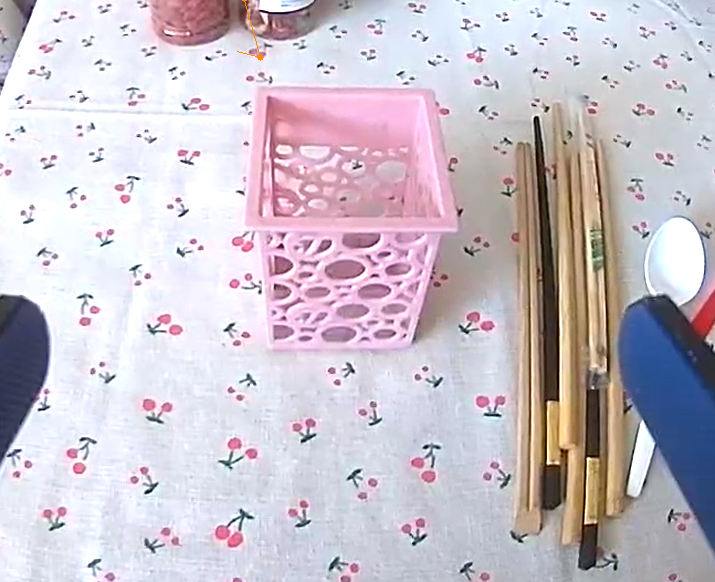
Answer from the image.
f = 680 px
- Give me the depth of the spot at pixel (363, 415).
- 30.6cm
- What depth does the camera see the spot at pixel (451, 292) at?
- 34.6cm
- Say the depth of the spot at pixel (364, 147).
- 29.8cm
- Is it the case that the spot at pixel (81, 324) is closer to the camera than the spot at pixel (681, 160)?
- Yes
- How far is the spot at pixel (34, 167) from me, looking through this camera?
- 36.1cm
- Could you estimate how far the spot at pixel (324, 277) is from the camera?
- 27.0cm
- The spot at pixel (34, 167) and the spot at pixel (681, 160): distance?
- 40.4cm
